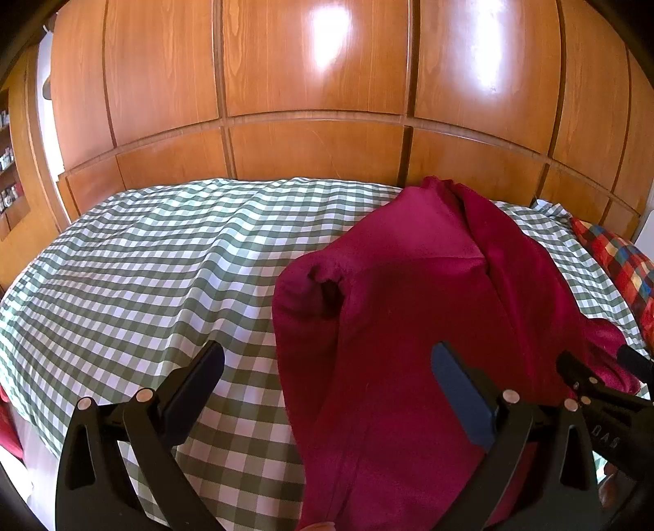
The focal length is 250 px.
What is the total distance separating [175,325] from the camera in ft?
0.677

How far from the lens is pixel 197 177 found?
0.573m

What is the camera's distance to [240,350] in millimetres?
214

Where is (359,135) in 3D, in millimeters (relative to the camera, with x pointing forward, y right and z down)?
(493, 75, -305)

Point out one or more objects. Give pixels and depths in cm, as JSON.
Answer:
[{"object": "green-and-white checked bed cover", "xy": [143, 278], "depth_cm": 27.9}, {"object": "dark red fleece garment", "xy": [413, 327], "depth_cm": 18.5}, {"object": "wooden panelled wall", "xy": [319, 102], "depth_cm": 45.0}]

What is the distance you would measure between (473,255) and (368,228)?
0.128m

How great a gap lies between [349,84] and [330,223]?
332 millimetres

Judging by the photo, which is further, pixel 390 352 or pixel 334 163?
pixel 334 163

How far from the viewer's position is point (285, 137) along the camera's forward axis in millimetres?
507

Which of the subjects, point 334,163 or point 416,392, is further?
point 334,163

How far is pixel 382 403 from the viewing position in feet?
0.460

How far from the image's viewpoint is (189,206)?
39.6 centimetres

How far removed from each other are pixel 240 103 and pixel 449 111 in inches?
18.56

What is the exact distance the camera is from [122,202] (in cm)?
42.9

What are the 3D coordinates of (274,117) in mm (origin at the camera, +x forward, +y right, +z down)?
(475, -116, -350)

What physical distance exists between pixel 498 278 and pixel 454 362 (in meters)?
0.201

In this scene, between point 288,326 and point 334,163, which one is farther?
point 334,163

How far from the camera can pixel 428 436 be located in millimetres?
119
